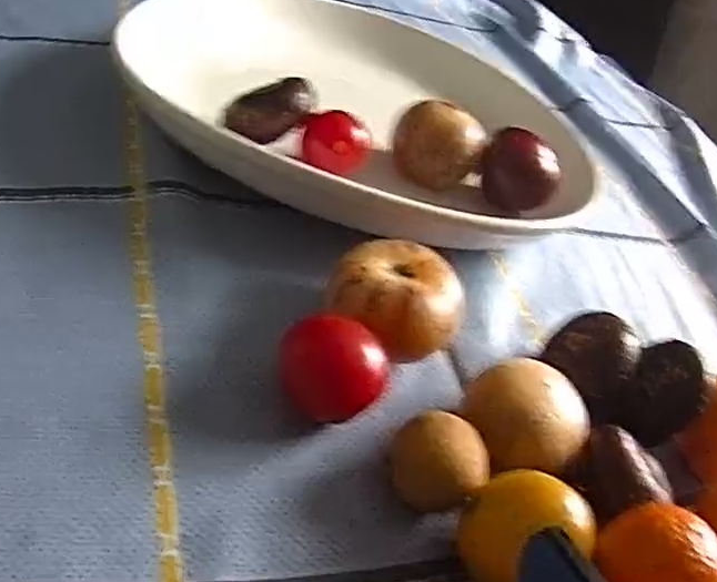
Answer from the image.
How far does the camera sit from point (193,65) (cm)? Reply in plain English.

34.3cm, roughly.

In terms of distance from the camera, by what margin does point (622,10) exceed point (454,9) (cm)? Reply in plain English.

Point (622,10) sits 85.1cm further back.

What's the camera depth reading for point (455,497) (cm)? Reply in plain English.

It's roughly 18.1cm from the lens.

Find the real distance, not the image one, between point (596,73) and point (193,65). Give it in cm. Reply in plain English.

Close to 44.8cm.

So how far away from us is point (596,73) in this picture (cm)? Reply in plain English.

It's roughly 63.3cm from the lens.

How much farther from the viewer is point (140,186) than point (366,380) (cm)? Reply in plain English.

Depth difference is 7.0cm.

